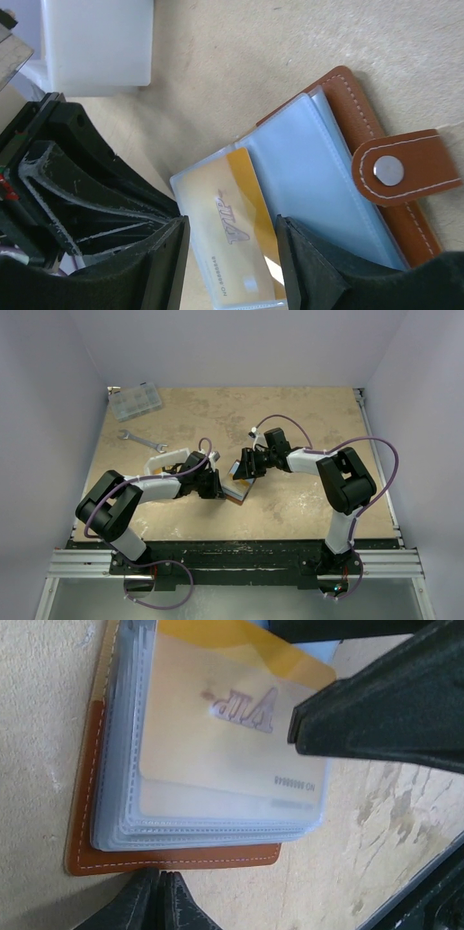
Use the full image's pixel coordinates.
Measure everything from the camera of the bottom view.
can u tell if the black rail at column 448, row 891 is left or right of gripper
Right
